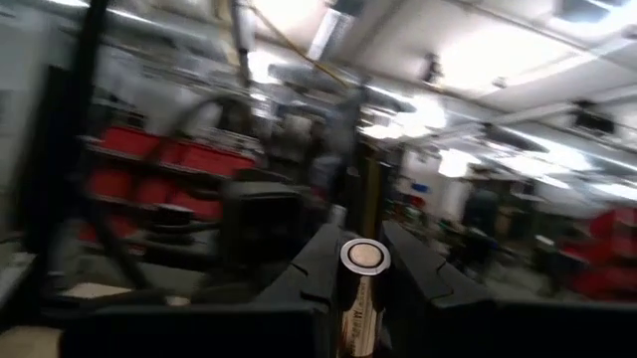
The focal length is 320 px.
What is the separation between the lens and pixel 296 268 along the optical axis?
7.3 cm

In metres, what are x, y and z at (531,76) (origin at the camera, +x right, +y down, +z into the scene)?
(2.369, -1.176, 3.612)

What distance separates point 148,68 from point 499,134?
4865mm

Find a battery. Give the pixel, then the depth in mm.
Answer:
[362,288], 81 mm

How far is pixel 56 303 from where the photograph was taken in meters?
0.531

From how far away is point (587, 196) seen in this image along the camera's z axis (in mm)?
4527

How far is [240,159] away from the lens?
8.001ft

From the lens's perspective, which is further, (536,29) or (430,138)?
(430,138)

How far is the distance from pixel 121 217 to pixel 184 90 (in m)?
2.382

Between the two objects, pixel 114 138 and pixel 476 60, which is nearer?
pixel 114 138

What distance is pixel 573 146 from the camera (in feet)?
14.407

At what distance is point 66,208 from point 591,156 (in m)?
5.641

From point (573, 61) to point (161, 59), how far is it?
4.685 meters

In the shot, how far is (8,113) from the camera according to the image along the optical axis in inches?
143.91

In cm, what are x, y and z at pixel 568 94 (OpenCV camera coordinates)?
(291.8, -101.0, 378.4)

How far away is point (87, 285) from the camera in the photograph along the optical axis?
64.4cm

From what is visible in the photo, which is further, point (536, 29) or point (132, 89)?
point (132, 89)

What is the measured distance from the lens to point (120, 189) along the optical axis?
2278 mm
